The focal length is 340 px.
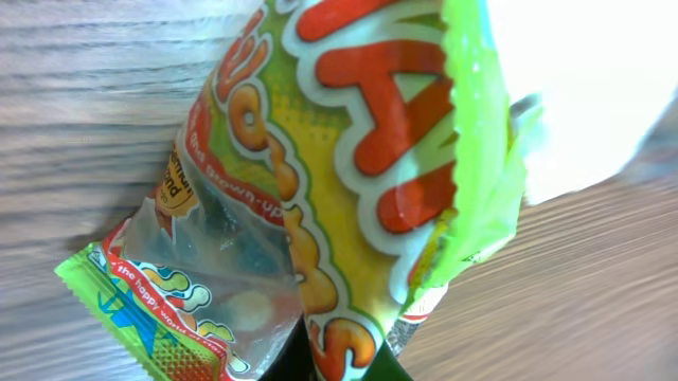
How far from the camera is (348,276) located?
6.1cm

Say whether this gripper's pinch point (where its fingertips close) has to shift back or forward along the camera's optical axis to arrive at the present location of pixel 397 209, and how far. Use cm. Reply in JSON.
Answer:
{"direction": "back", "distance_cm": 3.6}

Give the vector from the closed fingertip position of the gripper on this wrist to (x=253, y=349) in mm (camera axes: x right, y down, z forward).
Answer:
(-30, 24, 29)

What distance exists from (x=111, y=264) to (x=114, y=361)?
0.169 feet

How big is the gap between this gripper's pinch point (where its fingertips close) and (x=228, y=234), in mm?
39

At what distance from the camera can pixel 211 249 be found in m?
0.108

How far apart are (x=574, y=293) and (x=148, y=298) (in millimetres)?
285

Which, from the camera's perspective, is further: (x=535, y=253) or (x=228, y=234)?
(x=535, y=253)

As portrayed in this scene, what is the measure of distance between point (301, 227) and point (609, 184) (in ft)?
0.920

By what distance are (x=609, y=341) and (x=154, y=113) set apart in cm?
37.2

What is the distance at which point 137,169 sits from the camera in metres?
0.133

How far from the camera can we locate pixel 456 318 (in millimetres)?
213

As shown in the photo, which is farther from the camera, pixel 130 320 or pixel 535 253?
pixel 535 253

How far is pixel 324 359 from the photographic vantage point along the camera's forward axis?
6.2cm

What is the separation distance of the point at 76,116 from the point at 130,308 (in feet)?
0.235

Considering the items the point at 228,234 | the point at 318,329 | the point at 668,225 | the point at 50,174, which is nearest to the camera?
the point at 318,329

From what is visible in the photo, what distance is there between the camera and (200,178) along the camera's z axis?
0.097 m

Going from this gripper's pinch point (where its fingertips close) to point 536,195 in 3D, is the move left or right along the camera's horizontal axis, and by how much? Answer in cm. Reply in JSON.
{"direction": "right", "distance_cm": 12.8}

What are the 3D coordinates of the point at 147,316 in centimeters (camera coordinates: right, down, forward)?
(-6.8, 4.6, 12.2)

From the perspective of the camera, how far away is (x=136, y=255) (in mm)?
118

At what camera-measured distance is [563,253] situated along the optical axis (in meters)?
0.244

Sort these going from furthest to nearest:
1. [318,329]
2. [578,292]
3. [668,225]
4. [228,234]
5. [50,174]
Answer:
1. [668,225]
2. [578,292]
3. [50,174]
4. [228,234]
5. [318,329]

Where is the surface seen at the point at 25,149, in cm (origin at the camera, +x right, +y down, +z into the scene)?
(-10.8, -1.4, 11.9)

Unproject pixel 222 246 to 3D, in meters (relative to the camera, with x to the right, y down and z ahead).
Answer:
(-0.035, 0.018, 0.106)

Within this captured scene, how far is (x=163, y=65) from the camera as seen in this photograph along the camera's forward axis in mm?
131

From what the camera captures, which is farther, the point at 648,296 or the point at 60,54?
the point at 648,296

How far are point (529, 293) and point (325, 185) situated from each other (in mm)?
232
